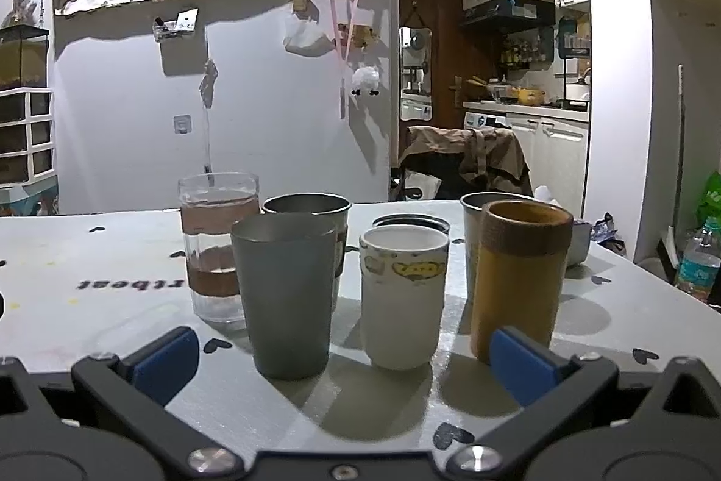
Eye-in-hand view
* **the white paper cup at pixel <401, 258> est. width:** 0.058 m
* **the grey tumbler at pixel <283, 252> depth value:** 0.293 m
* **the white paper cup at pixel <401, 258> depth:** 0.297 m
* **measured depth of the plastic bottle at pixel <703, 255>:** 1.276 m
